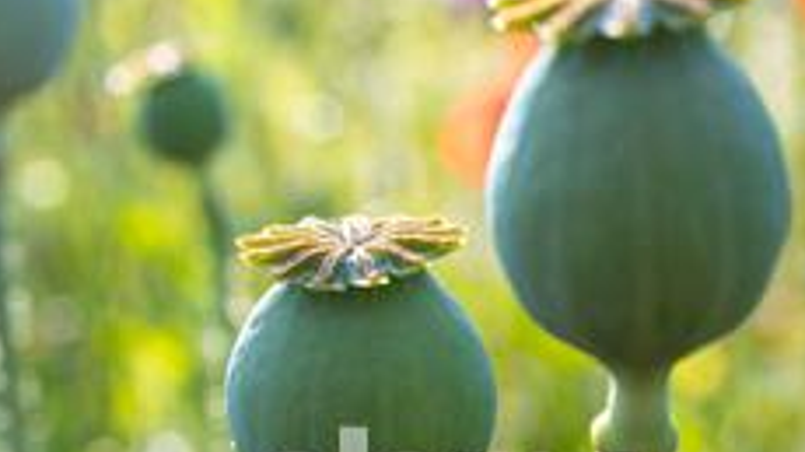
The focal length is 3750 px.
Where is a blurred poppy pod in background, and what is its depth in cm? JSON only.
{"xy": [173, 103], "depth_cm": 78.2}
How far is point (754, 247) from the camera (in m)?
0.491
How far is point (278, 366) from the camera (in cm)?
51.3
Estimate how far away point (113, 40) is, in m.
1.241
